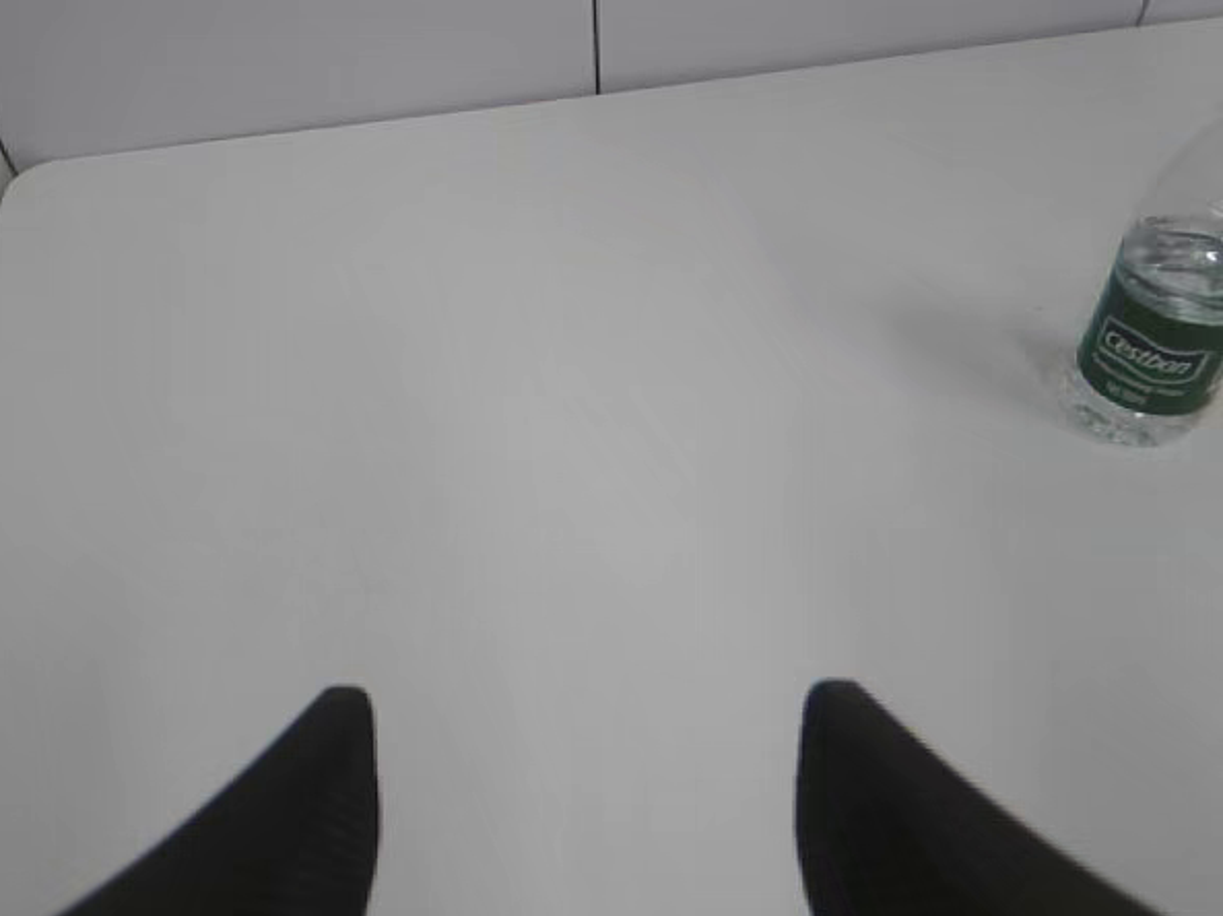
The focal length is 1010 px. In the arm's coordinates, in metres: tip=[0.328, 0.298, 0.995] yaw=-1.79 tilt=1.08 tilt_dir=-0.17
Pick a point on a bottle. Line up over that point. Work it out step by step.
Bottle: pixel (1145, 341)
Spot straight below the gripper: below the image
Error right in the image ≈ 0.221 m
Error up in the image ≈ 0.265 m
Image right, in the arm's axes = (cos(yaw), sin(yaw)) = (cos(-1.79), sin(-1.79)) = (-0.217, -0.976)
Image up, in the arm's axes = (-sin(yaw), cos(yaw)) = (0.976, -0.217)
Move = error right × image right + error up × image up = 0.221 × (-0.217, -0.976) + 0.265 × (0.976, -0.217) = (0.211, -0.273) m
Target = tip + move = (0.328, 0.298) + (0.211, -0.273) = (0.539, 0.025) m
Length of the move = √(0.211² + (-0.273)²) = 0.345 m
Lined up before the move (within 0.02 m)? 0.345 ≥ 0.02, so no
